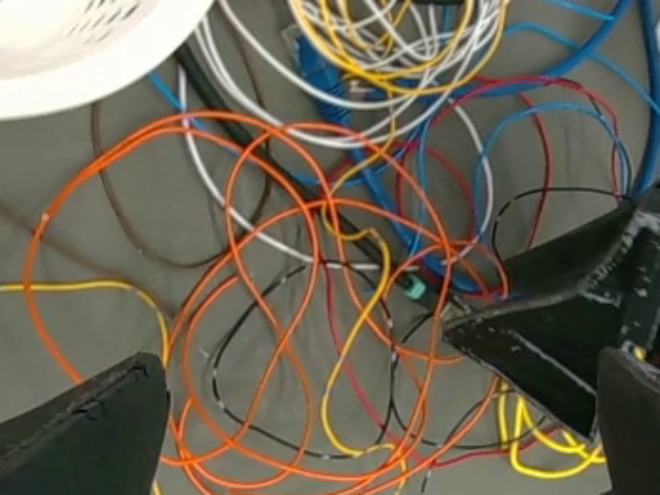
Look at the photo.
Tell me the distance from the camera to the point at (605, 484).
16.3 in
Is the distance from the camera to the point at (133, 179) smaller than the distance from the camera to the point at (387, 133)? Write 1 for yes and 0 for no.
1
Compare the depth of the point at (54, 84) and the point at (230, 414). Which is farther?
the point at (230, 414)
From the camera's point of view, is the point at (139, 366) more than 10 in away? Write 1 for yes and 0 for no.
0
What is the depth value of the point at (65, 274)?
10.7 in
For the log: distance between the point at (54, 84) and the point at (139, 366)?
3.4 in
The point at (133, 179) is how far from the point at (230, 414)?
4.0 in
